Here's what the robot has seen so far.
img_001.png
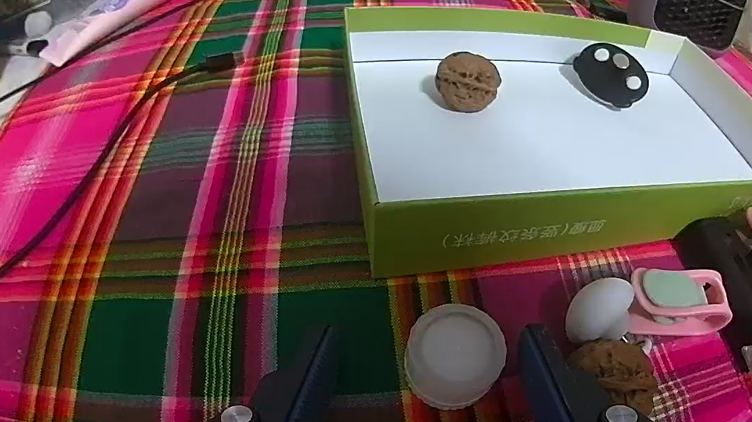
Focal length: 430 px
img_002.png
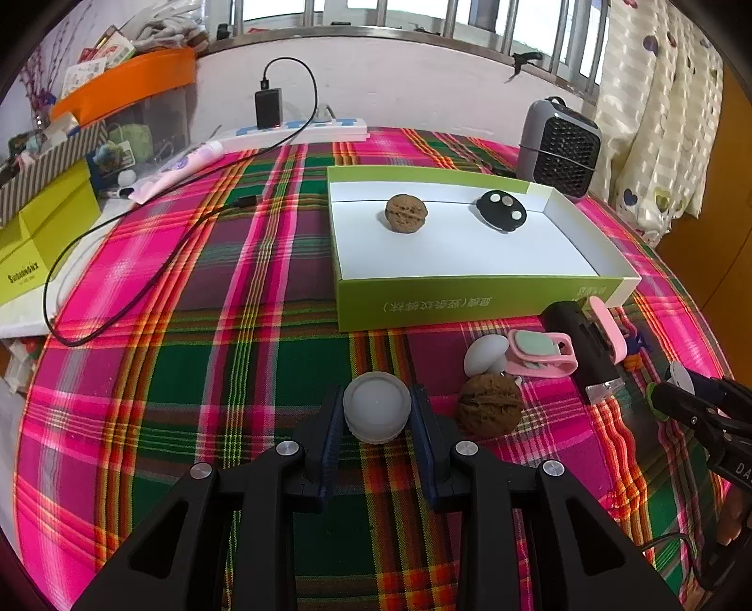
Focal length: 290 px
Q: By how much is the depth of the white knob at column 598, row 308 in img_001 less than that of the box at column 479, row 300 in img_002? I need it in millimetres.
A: 27 millimeters
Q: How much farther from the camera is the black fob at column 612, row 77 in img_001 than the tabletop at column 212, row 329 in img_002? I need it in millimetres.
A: 72 millimeters
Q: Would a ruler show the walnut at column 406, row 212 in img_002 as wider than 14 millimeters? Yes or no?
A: Yes
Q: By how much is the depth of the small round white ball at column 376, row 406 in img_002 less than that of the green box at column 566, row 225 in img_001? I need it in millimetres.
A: 29 millimeters
